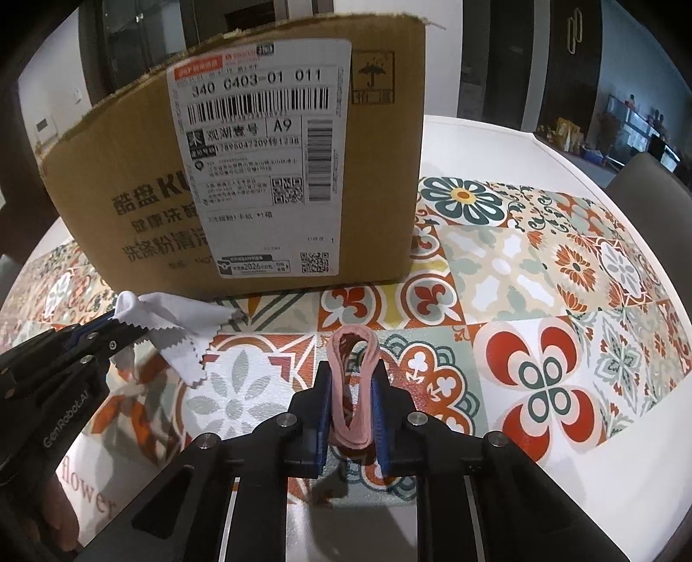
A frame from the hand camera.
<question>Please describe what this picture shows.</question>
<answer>A black two-jawed gripper holds a looped band above a table with a patterned, tile-style covering, with a labelled cardboard box standing behind it and another gripper holding a pale cloth at the left.</answer>
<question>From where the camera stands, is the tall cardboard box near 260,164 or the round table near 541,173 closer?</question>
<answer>The tall cardboard box</answer>
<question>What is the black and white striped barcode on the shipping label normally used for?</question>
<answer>Scanning to identify or track a parcel</answer>
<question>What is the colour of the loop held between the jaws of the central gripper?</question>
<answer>Brownish pink</answer>
